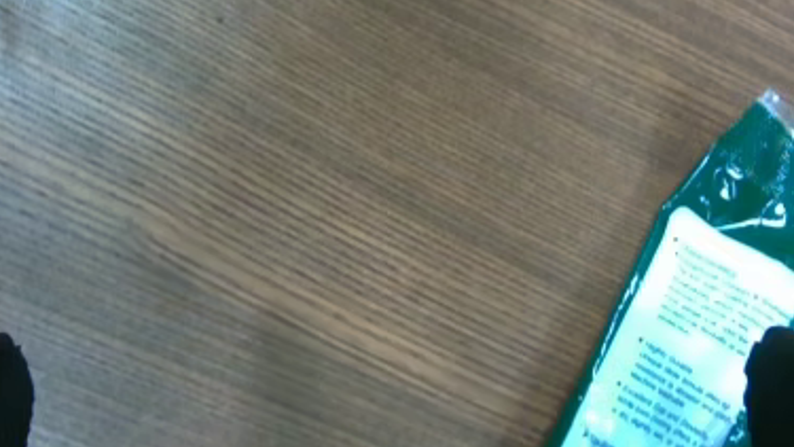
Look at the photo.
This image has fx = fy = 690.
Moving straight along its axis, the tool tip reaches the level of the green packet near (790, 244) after 11.8 centimeters.
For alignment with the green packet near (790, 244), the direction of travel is right.
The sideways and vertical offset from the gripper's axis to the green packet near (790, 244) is 13.4 centimeters right and 6.3 centimeters down.
